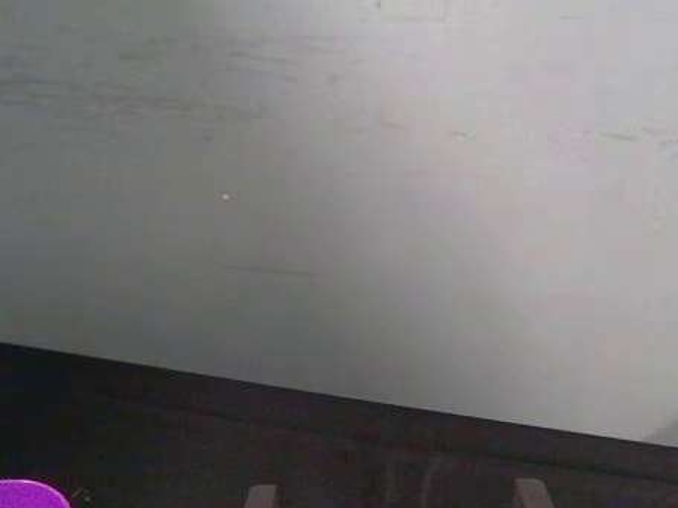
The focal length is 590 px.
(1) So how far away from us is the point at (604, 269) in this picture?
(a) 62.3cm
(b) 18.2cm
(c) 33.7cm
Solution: a
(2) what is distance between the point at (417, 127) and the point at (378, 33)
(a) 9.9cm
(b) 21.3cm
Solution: a
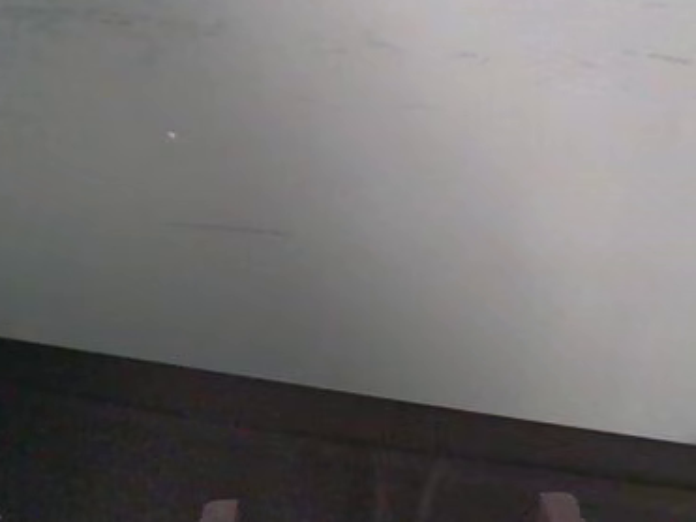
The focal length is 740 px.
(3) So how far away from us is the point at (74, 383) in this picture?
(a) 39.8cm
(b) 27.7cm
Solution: a
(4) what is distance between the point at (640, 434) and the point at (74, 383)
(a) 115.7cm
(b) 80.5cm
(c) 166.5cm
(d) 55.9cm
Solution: d
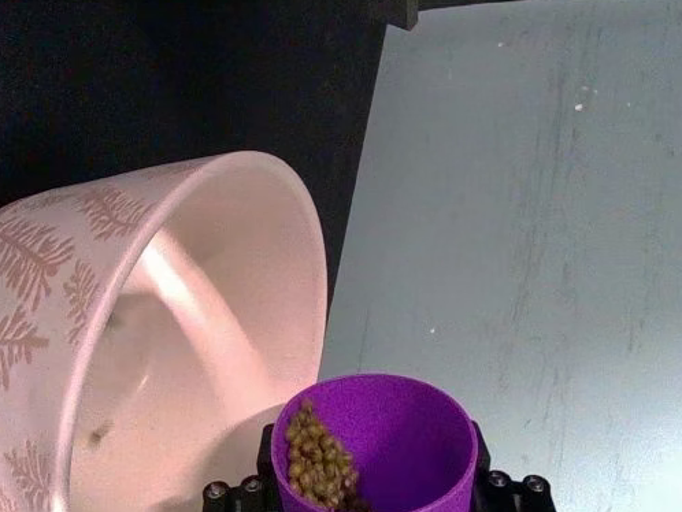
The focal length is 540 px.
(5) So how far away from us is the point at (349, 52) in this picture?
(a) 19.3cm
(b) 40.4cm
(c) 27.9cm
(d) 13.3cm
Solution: b
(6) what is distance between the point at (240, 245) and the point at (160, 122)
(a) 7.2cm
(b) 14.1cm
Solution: a
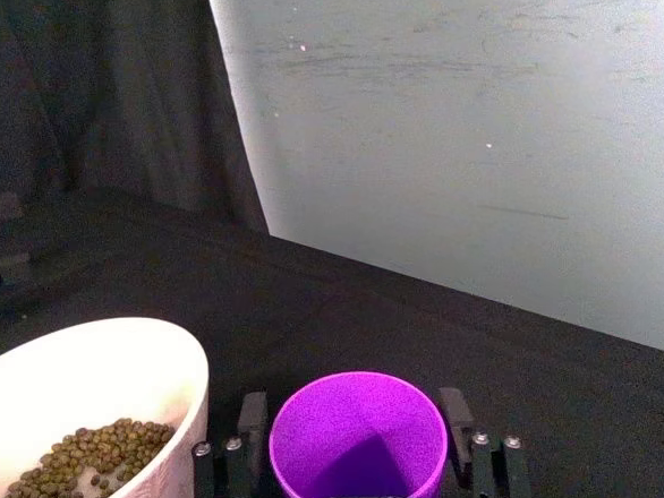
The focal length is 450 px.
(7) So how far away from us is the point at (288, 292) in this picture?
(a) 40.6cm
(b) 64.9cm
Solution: a
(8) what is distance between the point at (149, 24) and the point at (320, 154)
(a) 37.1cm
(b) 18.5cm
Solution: a
